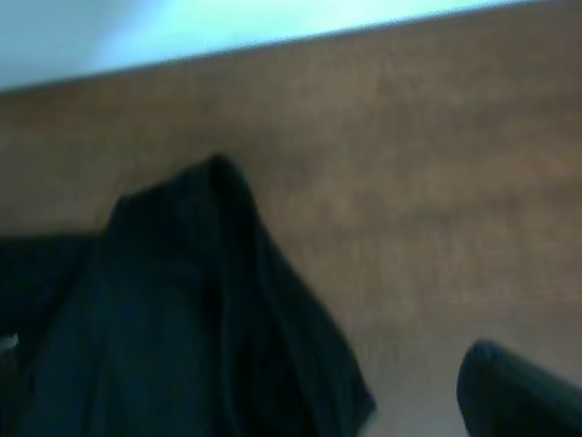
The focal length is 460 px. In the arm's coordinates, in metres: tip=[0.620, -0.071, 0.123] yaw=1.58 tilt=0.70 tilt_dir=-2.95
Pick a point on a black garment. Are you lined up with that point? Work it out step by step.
Black garment: pixel (189, 357)
Where the gripper would land if lowered vertically: (284, 339)
Error right in the image ≈ -0.042 m
Error up in the image ≈ -0.009 m
Image right, in the arm's axes = (cos(yaw), sin(yaw)) = (cos(1.58), sin(1.58)) = (-0.009, 1.000)
Image up, in the arm's axes = (-sin(yaw), cos(yaw)) = (-1.000, -0.009)
Move = error right × image right + error up × image up = -0.042 × (-0.009, 1.000) + (-0.009) × (-1.000, -0.009) = (0.009, -0.042) m
Goal = tip + move = (0.620, -0.071) + (0.009, -0.042) = (0.629, -0.113) m
Length of the move = √(0.009² + (-0.042)²) = 0.043 m
Lined up (within 0.02 m)? 0.043 ≥ 0.02, so no
